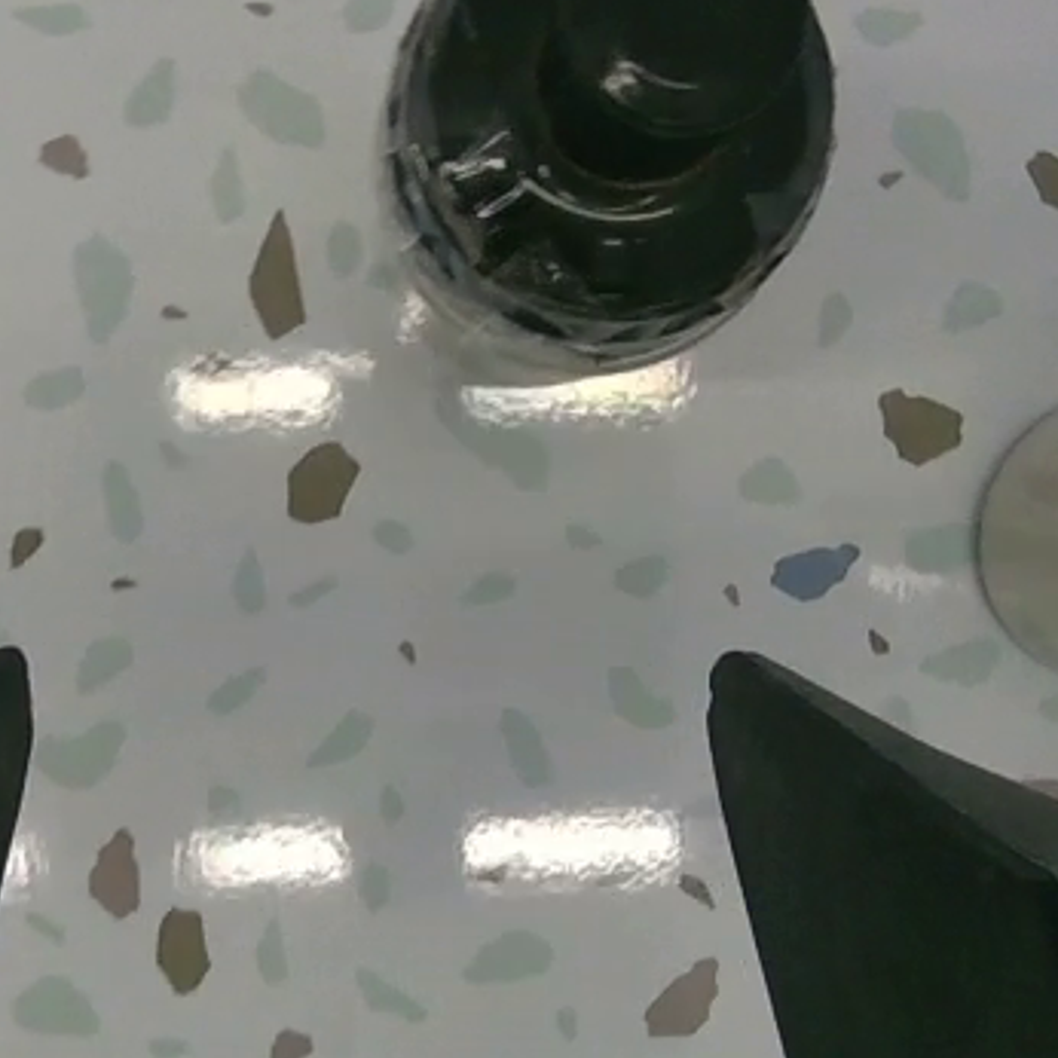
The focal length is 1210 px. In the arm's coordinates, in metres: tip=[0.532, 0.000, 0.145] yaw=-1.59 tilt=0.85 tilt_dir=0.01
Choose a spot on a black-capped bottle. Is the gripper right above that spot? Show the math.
Black-capped bottle: at (616, 108)
Where the gripper would land: (387, 602)
Gap right in the image: about 0.026 m
Gap up in the image: about 0.063 m
Image right, in the arm's axes = (cos(yaw), sin(yaw)) = (cos(-1.59), sin(-1.59)) = (-0.019, -1.000)
Image up, in the arm's axes = (-sin(yaw), cos(yaw)) = (1.000, -0.019)
Move = gap right * image right + gap up * image up = 0.026 * (-0.019, -1.000) + 0.063 * (1.000, -0.019) = (0.063, -0.027) m
New position = tip + move = (0.532, 0.000) + (0.063, -0.027) = (0.595, -0.027) m
Distance to move = sqrt(0.063^2 + (-0.027)^2) = 0.069 m
Lined up (within 0.02 m)? 0.069 >= 0.02, so no
